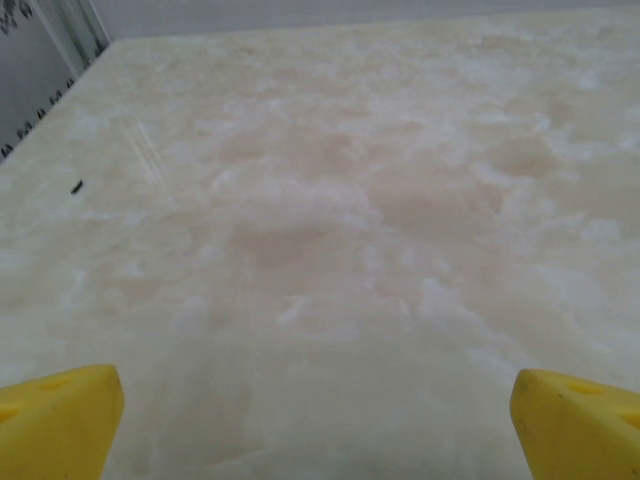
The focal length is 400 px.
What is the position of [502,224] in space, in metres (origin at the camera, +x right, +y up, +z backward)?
(0.095, 0.010, -0.197)

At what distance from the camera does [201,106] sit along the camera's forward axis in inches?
11.81

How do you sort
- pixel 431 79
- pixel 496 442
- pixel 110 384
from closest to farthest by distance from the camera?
pixel 110 384 → pixel 496 442 → pixel 431 79

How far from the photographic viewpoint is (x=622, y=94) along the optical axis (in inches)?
10.04

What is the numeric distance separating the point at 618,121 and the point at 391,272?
182mm

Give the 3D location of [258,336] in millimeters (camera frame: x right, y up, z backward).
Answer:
(-24, -41, -172)

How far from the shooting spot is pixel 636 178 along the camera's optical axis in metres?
0.207

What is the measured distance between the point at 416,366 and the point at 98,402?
11.4 cm

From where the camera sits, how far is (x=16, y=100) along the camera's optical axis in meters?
0.368

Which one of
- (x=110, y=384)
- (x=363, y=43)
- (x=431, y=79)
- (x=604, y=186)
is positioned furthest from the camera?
(x=363, y=43)

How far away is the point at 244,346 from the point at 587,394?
4.98 inches

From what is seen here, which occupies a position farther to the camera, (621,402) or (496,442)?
(496,442)

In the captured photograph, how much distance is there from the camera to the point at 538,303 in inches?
6.61

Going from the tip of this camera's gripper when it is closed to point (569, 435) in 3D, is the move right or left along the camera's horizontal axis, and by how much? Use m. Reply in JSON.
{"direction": "right", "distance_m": 0.048}

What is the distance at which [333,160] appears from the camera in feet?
0.796

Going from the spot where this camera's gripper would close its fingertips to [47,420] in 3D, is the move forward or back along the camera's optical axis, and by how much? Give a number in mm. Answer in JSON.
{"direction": "back", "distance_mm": 24}

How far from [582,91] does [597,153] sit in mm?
67

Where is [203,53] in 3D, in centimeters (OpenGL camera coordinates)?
(-10.2, 17.5, -36.1)

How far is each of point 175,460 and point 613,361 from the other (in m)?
0.170

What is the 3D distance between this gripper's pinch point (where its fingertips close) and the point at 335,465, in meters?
0.062

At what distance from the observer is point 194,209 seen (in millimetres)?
227

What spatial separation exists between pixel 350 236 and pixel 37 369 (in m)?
0.157

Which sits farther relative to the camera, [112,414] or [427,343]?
[427,343]

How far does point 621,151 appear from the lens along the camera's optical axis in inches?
8.71

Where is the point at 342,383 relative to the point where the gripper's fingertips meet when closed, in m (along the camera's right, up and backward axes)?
(0.011, -0.021, -0.062)

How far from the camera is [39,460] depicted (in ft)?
0.225

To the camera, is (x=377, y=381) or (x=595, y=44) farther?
(x=595, y=44)
